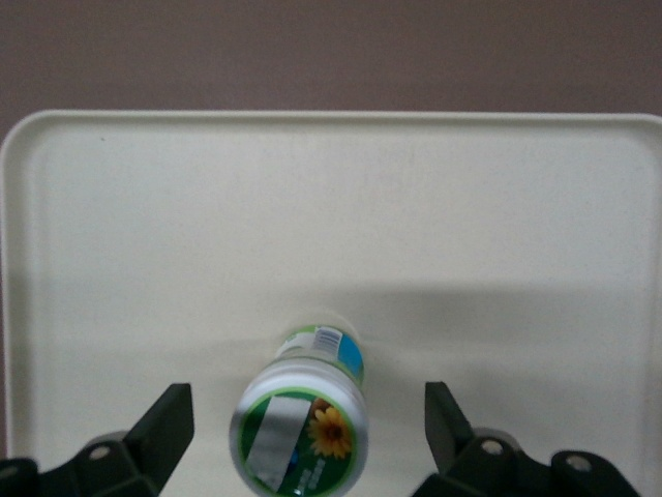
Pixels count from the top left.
From the camera, how far is the tray at column 125, row 206? -> 0.239 m
From the camera, how far is the green gum at column 302, row 428? -> 0.154 m
From the camera, how far is the spot at column 614, row 216? -> 0.221 m
From the camera, how far is the spot at column 242, row 112? -> 0.228 m
From the camera, how far is the spot at column 337, row 216? -> 0.232 m
From the camera, how far is the spot at column 161, row 324? -> 0.241 m
